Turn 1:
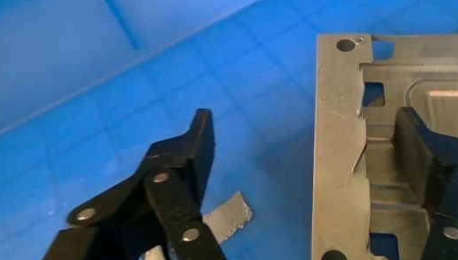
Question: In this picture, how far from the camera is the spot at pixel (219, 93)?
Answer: 22.9cm

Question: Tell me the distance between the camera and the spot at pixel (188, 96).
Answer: 23.4cm

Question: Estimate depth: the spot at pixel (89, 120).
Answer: 24.5cm

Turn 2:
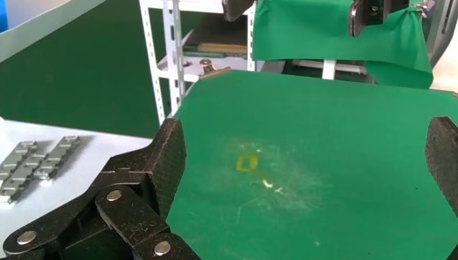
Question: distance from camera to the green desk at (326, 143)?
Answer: 62.7cm

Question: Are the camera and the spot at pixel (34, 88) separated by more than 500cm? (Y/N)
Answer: N

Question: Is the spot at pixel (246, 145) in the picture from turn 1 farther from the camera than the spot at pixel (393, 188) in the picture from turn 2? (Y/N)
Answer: N

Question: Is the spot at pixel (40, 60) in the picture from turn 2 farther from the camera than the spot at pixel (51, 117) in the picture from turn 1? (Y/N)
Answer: Y

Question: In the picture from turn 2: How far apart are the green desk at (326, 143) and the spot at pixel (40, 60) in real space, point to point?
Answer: 241.8cm

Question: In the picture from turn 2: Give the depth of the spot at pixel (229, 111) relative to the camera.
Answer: 70.4cm

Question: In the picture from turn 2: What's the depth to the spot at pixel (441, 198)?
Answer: 51.9cm

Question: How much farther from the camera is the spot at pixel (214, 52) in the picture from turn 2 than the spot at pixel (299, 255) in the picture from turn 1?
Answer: 163.8cm

